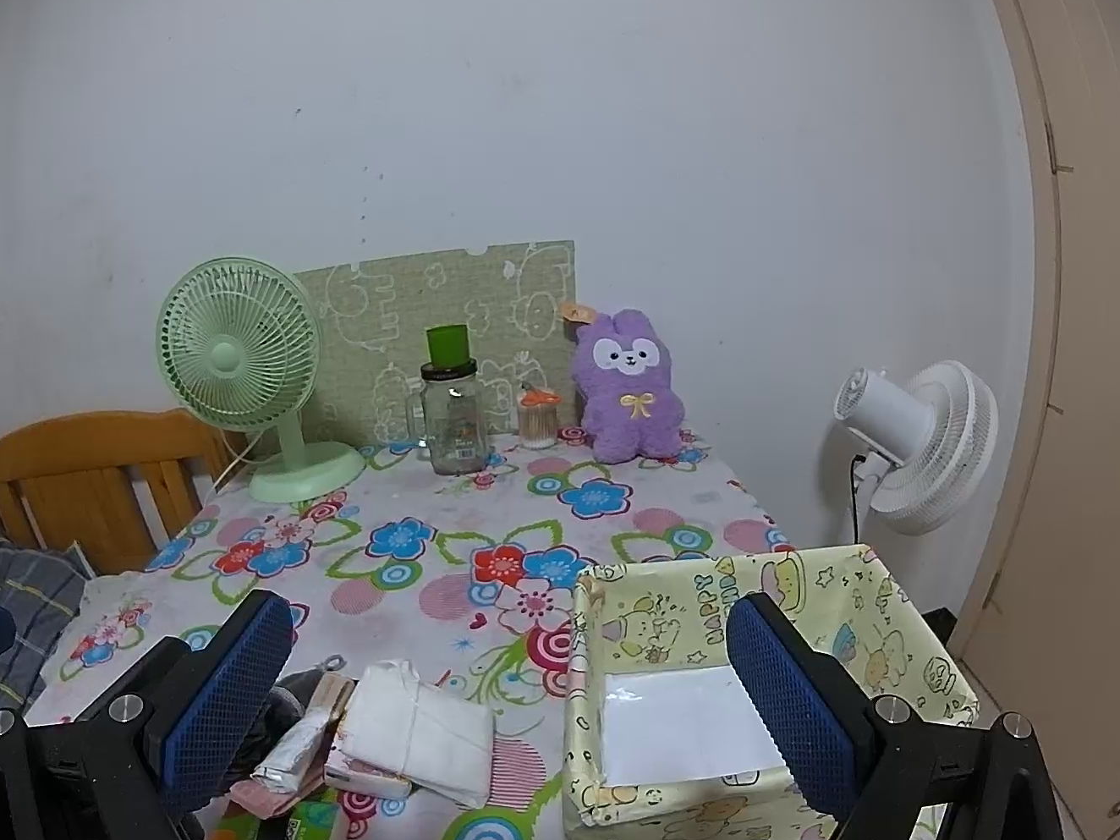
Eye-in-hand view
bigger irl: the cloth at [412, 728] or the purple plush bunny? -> the purple plush bunny
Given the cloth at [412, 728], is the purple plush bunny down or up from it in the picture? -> up
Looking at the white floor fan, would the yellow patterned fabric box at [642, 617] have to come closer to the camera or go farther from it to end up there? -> farther
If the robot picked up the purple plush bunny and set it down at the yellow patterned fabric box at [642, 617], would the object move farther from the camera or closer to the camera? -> closer
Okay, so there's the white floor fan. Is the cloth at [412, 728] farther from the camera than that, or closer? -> closer
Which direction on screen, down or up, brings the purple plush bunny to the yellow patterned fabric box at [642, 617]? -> down
